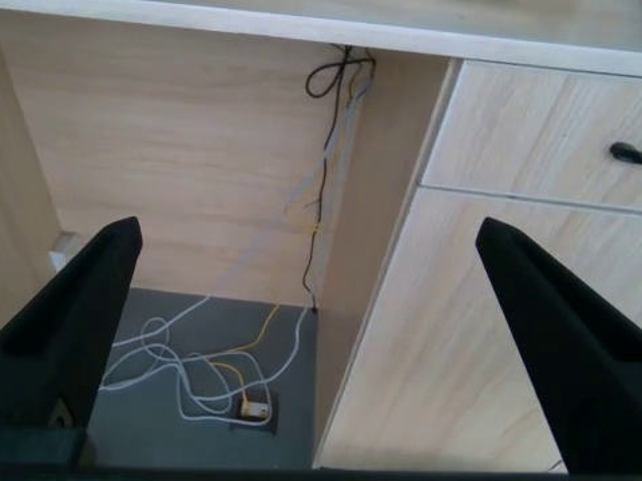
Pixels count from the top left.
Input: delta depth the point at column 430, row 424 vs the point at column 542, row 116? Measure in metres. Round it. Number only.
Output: 0.39
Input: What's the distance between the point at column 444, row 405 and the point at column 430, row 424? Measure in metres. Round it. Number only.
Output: 0.07
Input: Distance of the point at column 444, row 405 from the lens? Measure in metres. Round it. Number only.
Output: 0.78
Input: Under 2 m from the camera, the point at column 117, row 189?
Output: Yes.
